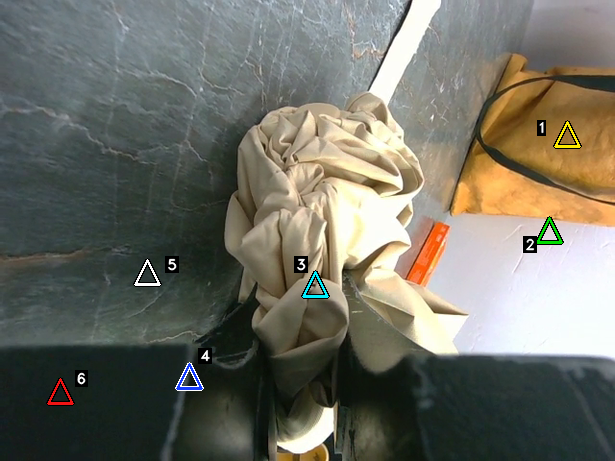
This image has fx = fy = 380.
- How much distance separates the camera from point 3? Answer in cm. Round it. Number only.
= 8
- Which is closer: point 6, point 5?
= point 6
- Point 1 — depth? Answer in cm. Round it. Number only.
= 54
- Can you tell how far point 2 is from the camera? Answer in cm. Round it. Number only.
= 75
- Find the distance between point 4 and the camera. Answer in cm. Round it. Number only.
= 3
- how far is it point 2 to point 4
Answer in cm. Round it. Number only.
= 86
